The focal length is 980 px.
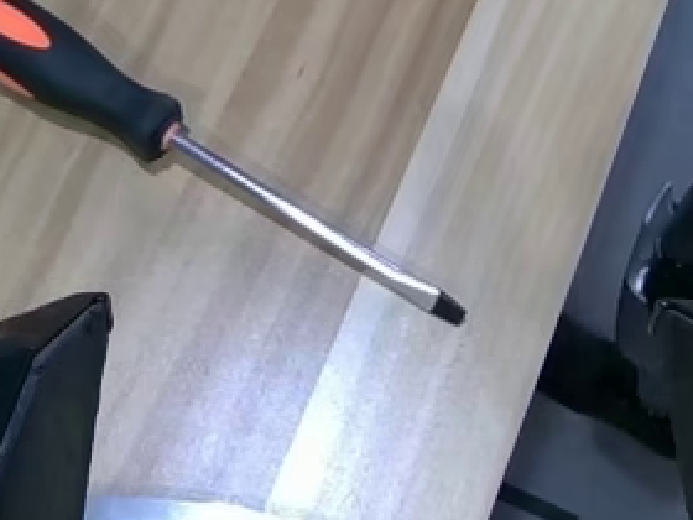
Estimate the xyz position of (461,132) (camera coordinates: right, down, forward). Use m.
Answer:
(0.032, -0.036, 0.279)

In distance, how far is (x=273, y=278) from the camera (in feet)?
0.871

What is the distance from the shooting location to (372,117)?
282 mm

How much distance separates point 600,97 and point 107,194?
0.471ft

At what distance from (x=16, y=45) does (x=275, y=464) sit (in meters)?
0.137

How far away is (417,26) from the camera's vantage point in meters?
0.293

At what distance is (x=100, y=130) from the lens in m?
0.283

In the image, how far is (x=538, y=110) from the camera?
11.07 inches

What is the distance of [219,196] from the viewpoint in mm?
275

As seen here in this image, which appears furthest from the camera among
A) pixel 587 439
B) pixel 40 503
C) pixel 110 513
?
pixel 587 439

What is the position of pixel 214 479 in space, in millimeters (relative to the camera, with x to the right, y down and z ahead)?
(-34, 56, 246)

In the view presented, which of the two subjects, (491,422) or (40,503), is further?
(491,422)

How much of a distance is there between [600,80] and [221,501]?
0.522 feet

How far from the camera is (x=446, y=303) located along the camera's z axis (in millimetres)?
260

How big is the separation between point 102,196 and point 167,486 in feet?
0.278

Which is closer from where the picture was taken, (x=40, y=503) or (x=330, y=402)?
(x=40, y=503)

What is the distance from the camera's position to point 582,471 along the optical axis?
0.817 meters

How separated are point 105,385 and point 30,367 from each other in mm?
162

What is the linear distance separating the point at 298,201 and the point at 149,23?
0.248ft

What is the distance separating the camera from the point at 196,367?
0.843ft

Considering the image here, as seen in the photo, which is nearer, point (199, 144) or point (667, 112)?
point (199, 144)

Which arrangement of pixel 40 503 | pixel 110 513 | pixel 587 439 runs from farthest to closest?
pixel 587 439
pixel 110 513
pixel 40 503

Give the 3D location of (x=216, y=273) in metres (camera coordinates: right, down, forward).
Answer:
(-0.036, 0.004, 0.266)
